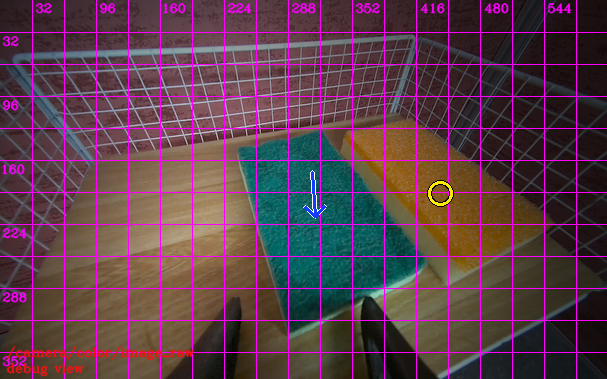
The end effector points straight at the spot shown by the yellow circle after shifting 87 millimeters to the right and 26 millimeters up.
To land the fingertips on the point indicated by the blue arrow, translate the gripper 9 millimeters to the right, 23 millimeters up and 35 millimeters forward.
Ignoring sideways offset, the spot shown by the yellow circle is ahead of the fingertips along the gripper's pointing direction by 53 millimeters.
